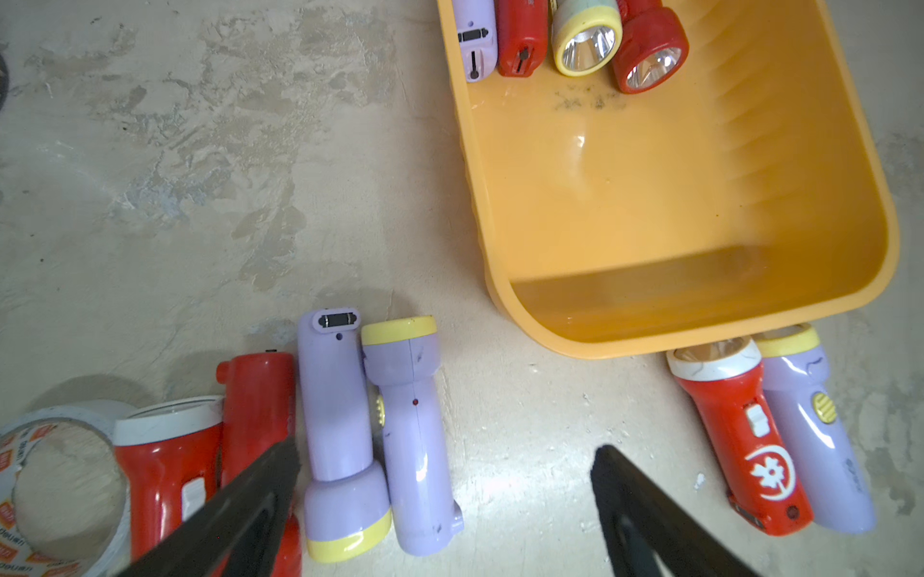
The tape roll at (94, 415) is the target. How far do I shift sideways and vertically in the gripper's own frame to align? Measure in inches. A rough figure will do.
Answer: To center the tape roll at (94, 415) on the tool axis, the gripper moves 8 inches to the left and 2 inches down.
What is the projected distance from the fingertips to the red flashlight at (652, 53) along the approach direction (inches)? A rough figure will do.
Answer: Roughly 8 inches.
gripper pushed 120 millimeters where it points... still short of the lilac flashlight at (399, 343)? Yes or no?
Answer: no
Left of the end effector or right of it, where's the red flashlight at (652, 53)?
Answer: My answer: right.
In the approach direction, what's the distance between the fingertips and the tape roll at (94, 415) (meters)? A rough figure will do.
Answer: 0.06 meters in the pointing direction.
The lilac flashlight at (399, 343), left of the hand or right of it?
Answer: Confirmed: left.
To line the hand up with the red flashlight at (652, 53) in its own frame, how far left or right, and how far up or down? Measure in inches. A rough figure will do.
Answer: Shift 6 inches to the right and 5 inches up.
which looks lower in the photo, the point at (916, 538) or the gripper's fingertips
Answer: The point at (916, 538) is lower in the photo.
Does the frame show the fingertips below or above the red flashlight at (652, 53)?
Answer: The fingertips appear below the red flashlight at (652, 53) in the frame.
